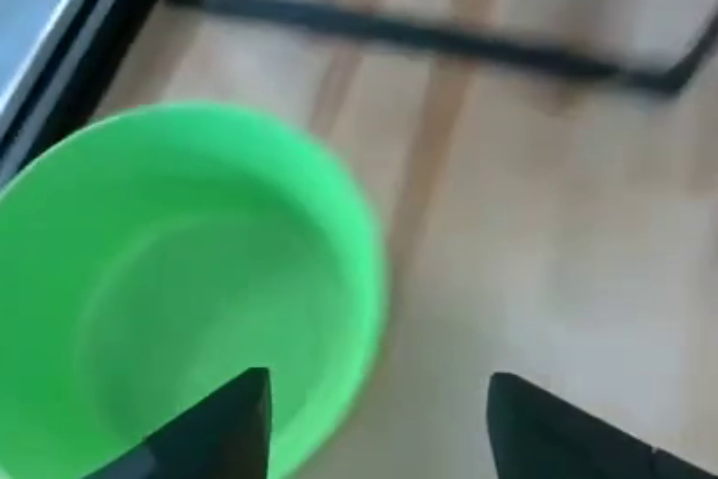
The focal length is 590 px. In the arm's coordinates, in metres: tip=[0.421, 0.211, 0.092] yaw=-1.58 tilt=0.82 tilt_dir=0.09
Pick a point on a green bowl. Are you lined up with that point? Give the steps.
Green bowl: at (168, 265)
Going straight down, the gripper lands at: (399, 470)
Offset right in the picture ≈ -0.074 m
Offset up in the picture ≈ 0.066 m
Picture right, in the arm's axes = (cos(yaw), sin(yaw)) = (cos(-1.58), sin(-1.58)) = (-0.009, -1.000)
Picture up, in the arm's axes = (-sin(yaw), cos(yaw)) = (1.000, -0.009)
Move = offset right × picture right + offset up × picture up = -0.074 × (-0.009, -1.000) + 0.066 × (1.000, -0.009) = (0.067, 0.073) m
Goal = tip + move = (0.421, 0.211) + (0.067, 0.073) = (0.488, 0.284) m
Length of the move = √(0.067² + 0.073²) = 0.099 m
Lined up (within 0.02 m)? 0.099 ≥ 0.02, so no
